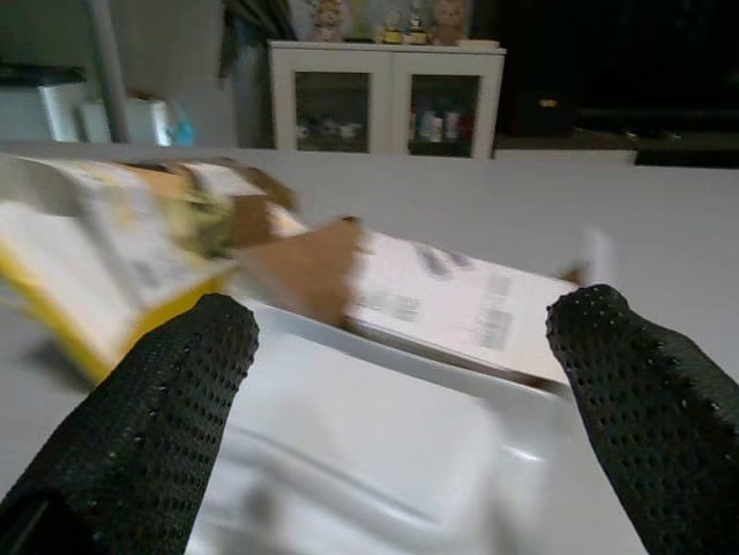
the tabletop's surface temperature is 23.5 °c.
### depth of the point at [392, 330]
204 millimeters

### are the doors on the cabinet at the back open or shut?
shut

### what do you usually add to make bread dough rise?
yeast

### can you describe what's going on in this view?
two black, textured gripper fingers reach in over a pale table with a white tray between them. behind the tray there's some blurry torn cardboard packaging, with a yellow-edged box off to the left. further back is a cabinet with glass panes and a few things sitting on top.

### What depth would a depth sensor at the camera report for the point at [346, 273]?
274 millimeters

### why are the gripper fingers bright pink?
they aren't, they're black

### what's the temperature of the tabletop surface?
23.5 °c

### Seen from the camera, which is farther off, the point at [54, 312] or the white tray at [381, 441]?
the point at [54, 312]

